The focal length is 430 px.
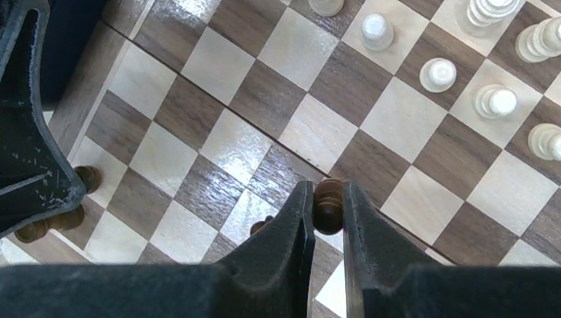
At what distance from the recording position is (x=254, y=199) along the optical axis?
0.731 ft

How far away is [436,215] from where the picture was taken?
19.7 centimetres

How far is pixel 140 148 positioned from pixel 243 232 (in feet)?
0.235

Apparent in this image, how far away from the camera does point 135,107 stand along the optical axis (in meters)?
0.234

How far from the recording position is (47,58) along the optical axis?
22.4 cm

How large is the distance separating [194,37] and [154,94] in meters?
0.037

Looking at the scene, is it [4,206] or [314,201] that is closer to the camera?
[314,201]

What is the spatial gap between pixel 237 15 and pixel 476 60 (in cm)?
11.6

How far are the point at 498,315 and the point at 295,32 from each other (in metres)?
0.189

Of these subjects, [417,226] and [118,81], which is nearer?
[417,226]

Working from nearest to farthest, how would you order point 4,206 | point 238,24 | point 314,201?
point 314,201, point 4,206, point 238,24

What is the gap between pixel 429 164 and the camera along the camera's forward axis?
195 mm

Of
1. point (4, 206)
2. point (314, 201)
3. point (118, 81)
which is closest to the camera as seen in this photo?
point (314, 201)

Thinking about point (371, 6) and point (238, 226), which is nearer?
point (371, 6)

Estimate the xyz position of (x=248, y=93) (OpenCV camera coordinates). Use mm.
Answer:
(-15, -33, 215)

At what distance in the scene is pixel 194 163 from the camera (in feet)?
0.753

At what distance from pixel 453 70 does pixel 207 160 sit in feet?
0.425

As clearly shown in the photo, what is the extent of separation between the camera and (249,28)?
0.691 feet

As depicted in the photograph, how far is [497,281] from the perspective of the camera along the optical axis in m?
0.032

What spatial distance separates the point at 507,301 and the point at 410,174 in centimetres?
17.3

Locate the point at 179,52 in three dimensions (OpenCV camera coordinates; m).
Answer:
(-0.051, -0.054, 0.223)

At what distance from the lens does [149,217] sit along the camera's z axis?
243 mm

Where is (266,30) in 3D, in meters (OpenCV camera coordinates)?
(-0.006, -0.063, 0.208)
